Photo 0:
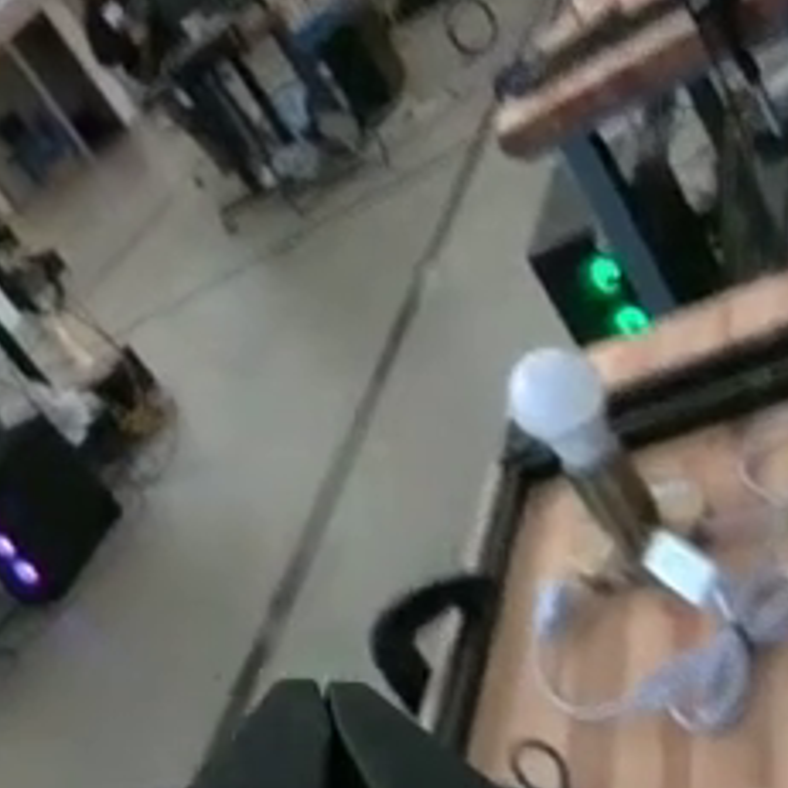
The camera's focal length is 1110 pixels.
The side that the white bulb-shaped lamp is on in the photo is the right.
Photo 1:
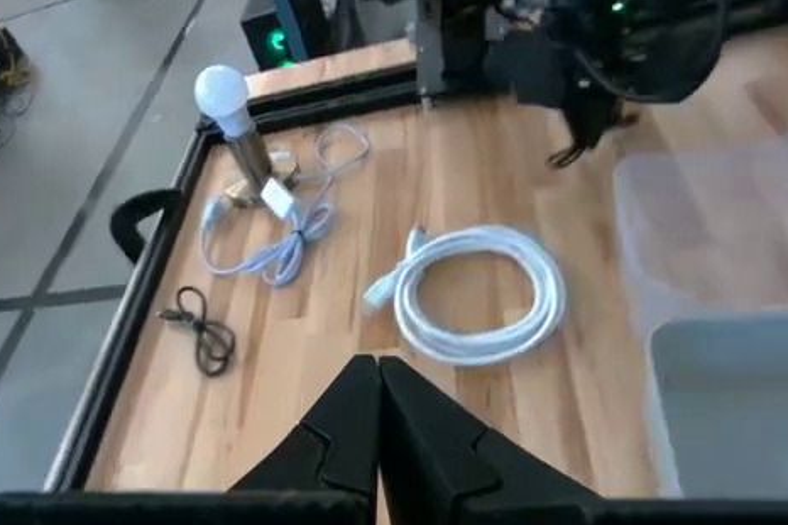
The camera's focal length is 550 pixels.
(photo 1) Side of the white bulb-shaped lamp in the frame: left.
